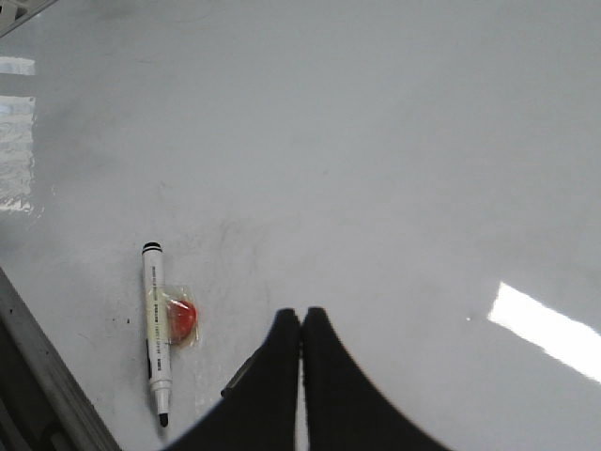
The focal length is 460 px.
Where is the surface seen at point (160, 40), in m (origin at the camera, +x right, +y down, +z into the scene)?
(-0.182, -0.221, 0.586)

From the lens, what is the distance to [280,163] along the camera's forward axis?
1.330 feet

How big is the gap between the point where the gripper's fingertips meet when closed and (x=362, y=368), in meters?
0.18

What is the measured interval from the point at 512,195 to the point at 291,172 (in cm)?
17.4

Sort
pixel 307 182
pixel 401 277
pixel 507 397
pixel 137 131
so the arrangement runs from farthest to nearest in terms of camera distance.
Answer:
pixel 137 131 > pixel 307 182 > pixel 401 277 > pixel 507 397

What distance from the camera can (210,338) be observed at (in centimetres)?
32.2

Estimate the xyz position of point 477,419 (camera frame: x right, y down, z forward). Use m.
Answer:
(0.095, 0.112, 0.254)

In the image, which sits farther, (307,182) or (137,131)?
(137,131)

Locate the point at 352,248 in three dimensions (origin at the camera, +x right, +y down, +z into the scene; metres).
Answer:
(0.035, 0.024, 0.336)

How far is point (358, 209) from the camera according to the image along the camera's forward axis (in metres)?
0.35

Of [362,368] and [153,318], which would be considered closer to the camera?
[362,368]

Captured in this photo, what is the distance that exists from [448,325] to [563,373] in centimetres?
6.5

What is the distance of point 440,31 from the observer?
45.0 cm

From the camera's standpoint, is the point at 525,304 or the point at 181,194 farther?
the point at 181,194

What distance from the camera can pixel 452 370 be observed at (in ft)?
0.89

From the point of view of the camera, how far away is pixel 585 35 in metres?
0.40

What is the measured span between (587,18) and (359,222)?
283 mm

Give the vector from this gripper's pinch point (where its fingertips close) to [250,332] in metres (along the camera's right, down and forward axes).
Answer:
(-0.038, 0.048, 0.200)

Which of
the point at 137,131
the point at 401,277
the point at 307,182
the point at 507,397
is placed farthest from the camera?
the point at 137,131

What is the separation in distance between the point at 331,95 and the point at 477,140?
144mm

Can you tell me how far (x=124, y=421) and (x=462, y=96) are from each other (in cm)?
35.6

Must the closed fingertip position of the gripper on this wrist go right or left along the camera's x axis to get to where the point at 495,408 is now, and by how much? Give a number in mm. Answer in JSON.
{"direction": "right", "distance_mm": 104}

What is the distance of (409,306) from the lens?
0.30 meters

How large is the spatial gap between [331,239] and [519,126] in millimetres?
171

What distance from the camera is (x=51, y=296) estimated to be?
385mm

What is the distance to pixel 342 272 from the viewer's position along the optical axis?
0.33 meters

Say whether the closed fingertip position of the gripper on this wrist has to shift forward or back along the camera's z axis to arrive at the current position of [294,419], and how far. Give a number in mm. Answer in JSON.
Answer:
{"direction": "back", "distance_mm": 44}
